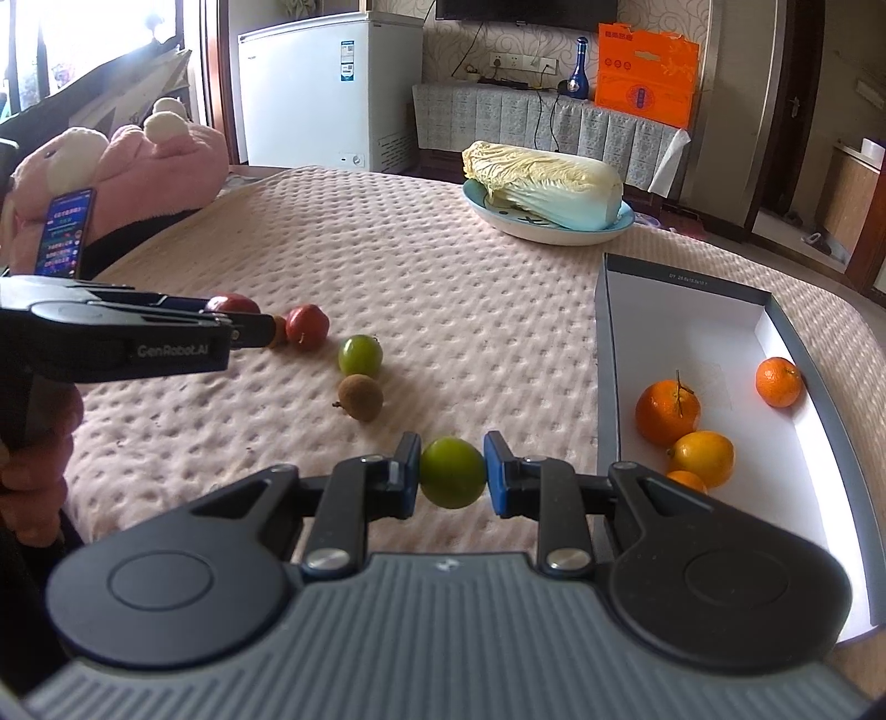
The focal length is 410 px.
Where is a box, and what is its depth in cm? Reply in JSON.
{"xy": [647, 71], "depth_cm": 121.8}
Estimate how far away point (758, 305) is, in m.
0.30
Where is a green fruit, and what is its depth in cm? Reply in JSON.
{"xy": [453, 468], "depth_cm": 11.6}
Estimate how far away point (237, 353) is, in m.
0.27
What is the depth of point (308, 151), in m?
1.81
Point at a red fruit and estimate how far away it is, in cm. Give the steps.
Pixel: (305, 321)
Endpoints: (307, 304), (307, 350)
Size in the image = 350 - 304 = 46 px
Physical size ~ 3.1 cm
Depth = focal length * physical size / size in the image = 410 * 3.1 / 46 = 27.6 cm
